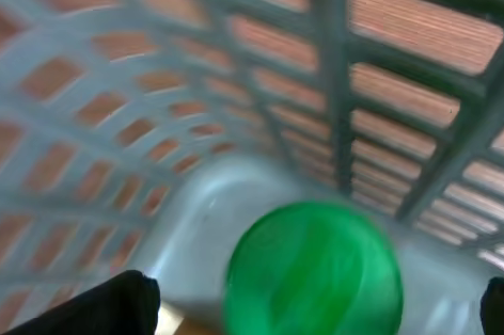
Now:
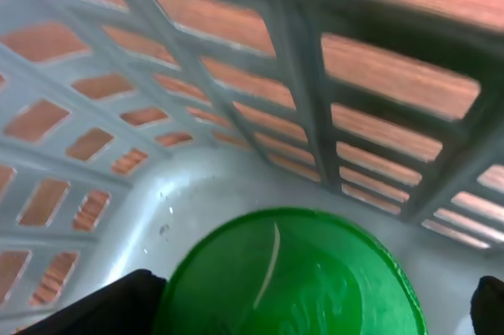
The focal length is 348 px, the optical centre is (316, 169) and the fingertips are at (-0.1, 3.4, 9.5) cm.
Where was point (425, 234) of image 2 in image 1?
[419, 234]
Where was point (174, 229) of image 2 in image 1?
[215, 219]
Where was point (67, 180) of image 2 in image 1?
[142, 174]
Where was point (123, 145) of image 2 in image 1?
[182, 148]
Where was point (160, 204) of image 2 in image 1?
[204, 198]
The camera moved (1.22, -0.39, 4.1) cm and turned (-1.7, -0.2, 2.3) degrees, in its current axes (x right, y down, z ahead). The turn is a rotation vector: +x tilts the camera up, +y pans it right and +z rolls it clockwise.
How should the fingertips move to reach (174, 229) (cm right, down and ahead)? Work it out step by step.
In image 1: (215, 219)
Lens distortion: small
Corrected for the turn = (215, 219) rotated by (1.7, 0.2, -2.3) degrees = (219, 212)
Parallax in x = 219 - 174 = 45 px
Pixels from centre = 219 - 316 = -97 px
Depth = (focal length * move right - pixels from centre * move ahead) / parallax = (348 * 1.22 - (-97) * 4.1) / 45 = (424.56 - (-397.7)) / 45 = 822.26 / 45 = 18.3 cm
Right of the camera = (x - centre x) * depth / focal length = (174 - 316) * 18.3 / 348 = -7.5 cm
Down from the camera = (y - centre y) * depth / focal length = (229 - 169) * 18.3 / 348 = 3.2 cm
Offset = (right, down, depth) - fingertips = (-7.5, 3.2, 18.3) - (-0.1, 3.4, 9.5) = (-7.4, -0.2, 8.8) cm
Between the fingers? no
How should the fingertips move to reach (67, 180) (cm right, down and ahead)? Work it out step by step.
In image 1: (142, 174)
Lens distortion: small
Corrected for the turn = (142, 174) rotated by (1.7, 0.2, -2.3) degrees = (144, 171)
Parallax in x = 144 - 67 = 77 px
Pixels from centre = 144 - 316 = -172 px
Depth = (focal length * move right - pixels from centre * move ahead) / parallax = (348 * 1.22 - (-172) * 4.1) / 77 = (424.56 - (-705.2)) / 77 = 1129.76 / 77 = 14.7 cm
Right of the camera ~ -10.7 cm
Down from the camera ~ 0.5 cm
Offset = (right, down, depth) - fingertips = (-10.7, 0.5, 14.7) - (-0.1, 3.4, 9.5) = (-10.6, -2.9, 5.2) cm
Between the fingers? no
